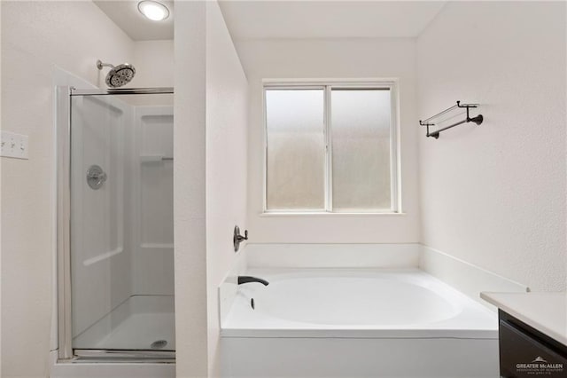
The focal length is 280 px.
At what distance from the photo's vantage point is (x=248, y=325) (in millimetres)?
1336

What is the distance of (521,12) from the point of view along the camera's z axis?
1.28 metres

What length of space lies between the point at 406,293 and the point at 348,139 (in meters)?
1.28

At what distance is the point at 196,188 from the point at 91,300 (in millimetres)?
1171

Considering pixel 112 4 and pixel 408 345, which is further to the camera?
pixel 112 4

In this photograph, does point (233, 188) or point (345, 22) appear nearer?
point (233, 188)

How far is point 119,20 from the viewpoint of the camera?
2148mm

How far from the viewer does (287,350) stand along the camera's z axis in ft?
4.26

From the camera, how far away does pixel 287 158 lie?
7.98ft

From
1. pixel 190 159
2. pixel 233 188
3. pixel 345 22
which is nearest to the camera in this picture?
pixel 190 159

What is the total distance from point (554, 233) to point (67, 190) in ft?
7.70

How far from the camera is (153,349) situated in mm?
1543

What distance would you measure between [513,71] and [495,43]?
222mm

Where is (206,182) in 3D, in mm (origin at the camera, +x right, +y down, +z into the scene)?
(-311, -27, 1138)

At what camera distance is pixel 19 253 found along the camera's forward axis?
1345 millimetres

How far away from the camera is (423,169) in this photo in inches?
87.7

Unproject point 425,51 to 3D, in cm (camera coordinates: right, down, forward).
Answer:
(110, -106, 217)

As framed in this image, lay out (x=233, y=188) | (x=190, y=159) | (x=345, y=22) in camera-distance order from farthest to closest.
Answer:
(x=345, y=22) → (x=233, y=188) → (x=190, y=159)

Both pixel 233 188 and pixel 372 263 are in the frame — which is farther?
pixel 372 263

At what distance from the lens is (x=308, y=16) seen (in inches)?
80.4

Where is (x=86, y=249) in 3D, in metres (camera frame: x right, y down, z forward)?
(-1.17, 0.36, 1.67)

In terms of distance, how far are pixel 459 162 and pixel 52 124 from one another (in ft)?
7.78

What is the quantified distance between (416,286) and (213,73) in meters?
1.85
